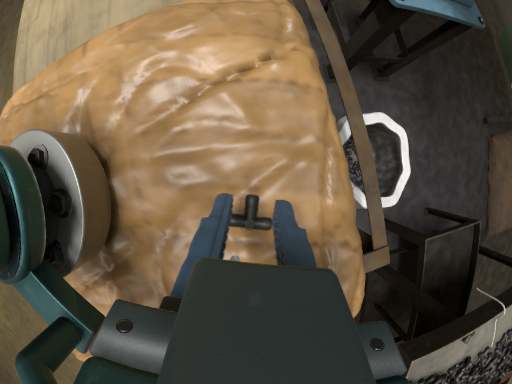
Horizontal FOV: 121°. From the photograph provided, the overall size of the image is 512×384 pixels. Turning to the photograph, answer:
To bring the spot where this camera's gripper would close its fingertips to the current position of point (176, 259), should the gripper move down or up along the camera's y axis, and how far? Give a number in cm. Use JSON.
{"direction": "down", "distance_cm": 5.3}

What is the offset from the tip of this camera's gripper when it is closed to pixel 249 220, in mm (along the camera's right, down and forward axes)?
(-3, 13, 33)

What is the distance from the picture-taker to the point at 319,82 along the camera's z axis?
204 mm

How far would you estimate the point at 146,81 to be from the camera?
0.20 metres

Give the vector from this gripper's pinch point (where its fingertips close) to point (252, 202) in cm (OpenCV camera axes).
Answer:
(-0.1, -0.2, 3.1)

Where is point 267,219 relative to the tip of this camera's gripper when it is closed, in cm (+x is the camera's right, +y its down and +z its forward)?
(1.2, 1.2, 3.6)

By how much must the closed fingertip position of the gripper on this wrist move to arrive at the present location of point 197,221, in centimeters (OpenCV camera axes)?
(-5.1, 1.6, 4.8)

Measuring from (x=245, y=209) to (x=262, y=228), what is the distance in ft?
0.07

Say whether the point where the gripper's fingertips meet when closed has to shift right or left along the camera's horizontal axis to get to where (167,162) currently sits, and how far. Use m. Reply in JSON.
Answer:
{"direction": "left", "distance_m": 0.077}

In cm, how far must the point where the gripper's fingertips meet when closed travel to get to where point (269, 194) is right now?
4.2

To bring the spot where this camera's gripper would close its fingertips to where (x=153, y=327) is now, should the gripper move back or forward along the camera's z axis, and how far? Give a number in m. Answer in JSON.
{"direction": "back", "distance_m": 0.117}

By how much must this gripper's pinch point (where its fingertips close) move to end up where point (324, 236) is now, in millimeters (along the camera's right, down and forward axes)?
(67, 31, 53)

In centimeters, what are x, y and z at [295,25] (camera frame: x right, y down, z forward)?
(3.8, -16.1, 19.5)

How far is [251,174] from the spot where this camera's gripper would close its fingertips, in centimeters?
5.0

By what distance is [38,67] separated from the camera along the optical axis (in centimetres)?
23.0

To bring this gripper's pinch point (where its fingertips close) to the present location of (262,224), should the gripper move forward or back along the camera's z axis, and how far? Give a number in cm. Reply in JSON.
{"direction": "forward", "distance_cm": 3.4}

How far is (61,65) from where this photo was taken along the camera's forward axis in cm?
18.6

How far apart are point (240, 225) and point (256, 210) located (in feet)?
0.06

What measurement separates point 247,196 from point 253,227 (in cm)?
2.7

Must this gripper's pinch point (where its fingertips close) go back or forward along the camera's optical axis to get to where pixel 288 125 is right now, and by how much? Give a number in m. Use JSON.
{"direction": "forward", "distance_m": 0.036}
